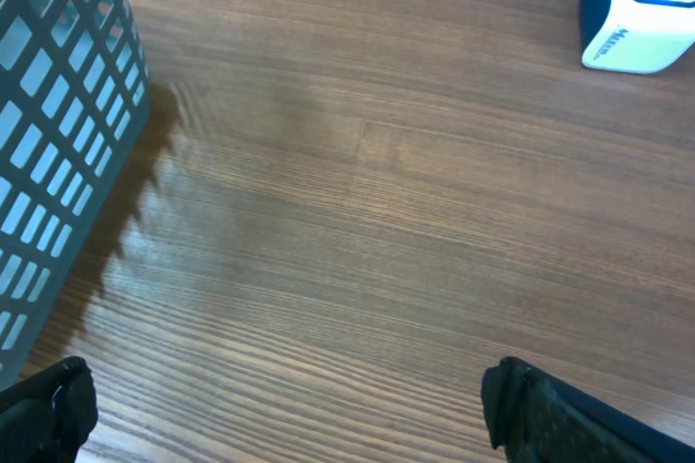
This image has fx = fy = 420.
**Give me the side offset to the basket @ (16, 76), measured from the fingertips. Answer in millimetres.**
148 millimetres to the left

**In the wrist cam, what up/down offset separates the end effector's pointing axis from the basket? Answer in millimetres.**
50 millimetres up

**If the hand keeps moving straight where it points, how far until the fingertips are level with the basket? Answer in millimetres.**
roughly 162 millimetres

